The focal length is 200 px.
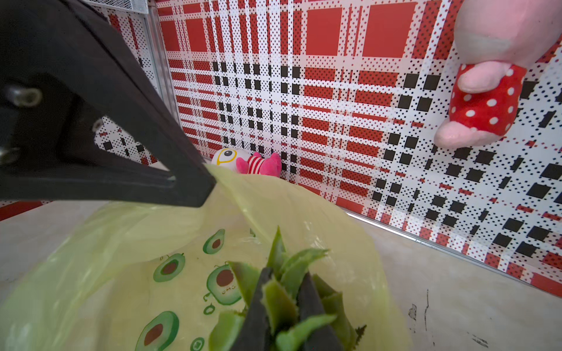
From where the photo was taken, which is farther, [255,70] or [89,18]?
[255,70]

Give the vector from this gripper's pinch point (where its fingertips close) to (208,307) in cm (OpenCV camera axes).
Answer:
(-9.2, 10.4, 14.6)

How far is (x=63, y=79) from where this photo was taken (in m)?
0.061

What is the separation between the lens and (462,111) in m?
0.247

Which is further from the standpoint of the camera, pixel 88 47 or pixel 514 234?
pixel 514 234

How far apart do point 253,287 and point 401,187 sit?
0.432m

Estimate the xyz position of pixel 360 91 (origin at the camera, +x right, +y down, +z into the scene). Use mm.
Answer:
(156, -153, 395)

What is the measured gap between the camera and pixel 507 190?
336mm

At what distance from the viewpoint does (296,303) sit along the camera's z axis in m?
0.081

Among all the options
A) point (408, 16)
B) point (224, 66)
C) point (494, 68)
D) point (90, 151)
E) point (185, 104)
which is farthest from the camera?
point (185, 104)

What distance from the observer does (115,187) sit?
0.082 metres

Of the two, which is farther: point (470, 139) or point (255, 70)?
point (255, 70)

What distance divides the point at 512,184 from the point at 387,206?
7.91 inches

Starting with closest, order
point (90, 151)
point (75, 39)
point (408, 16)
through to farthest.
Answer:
point (75, 39) < point (90, 151) < point (408, 16)

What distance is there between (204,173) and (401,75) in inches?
15.47

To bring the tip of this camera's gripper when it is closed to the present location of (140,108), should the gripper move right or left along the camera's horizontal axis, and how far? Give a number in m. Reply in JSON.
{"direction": "left", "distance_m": 0.053}

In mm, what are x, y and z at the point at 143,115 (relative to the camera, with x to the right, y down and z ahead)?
(-52, -20, 73)

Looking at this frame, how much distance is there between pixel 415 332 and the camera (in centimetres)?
26.1

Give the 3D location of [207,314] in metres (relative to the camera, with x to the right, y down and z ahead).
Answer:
(-0.091, 0.158, 0.235)

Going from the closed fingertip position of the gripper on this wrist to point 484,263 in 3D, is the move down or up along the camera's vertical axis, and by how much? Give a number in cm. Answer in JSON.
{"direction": "down", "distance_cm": 11.3}

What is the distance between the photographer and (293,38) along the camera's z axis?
1.368 ft

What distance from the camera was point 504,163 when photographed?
325 mm

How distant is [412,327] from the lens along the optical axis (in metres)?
0.265

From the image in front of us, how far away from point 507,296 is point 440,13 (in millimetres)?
421

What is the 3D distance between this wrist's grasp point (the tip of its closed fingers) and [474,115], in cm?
29.4

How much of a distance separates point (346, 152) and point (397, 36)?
22.0 centimetres

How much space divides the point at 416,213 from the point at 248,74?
19.90 inches
